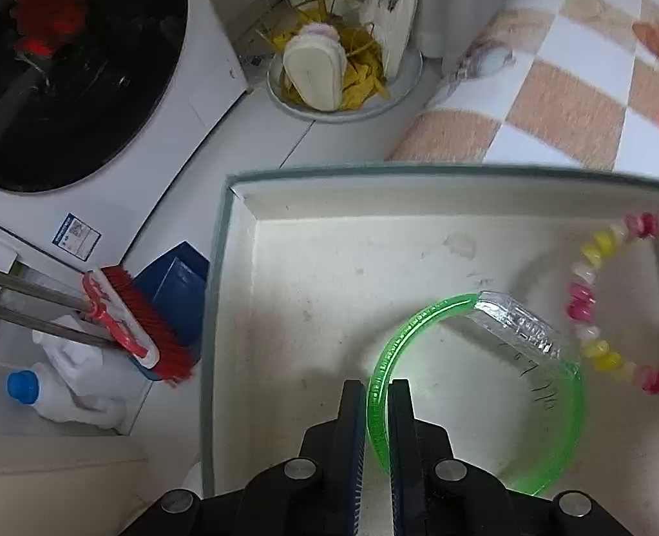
Subtracting the depth of pixel <349, 470> from that of pixel <51, 286> gives fifty-eight centimetres.
Subtracting the depth of pixel <231, 476> from that of pixel <163, 213> gives seventy-three centimetres.
Subtracting the depth of pixel <325, 448> from that of pixel <545, 333> gives four centimetres.
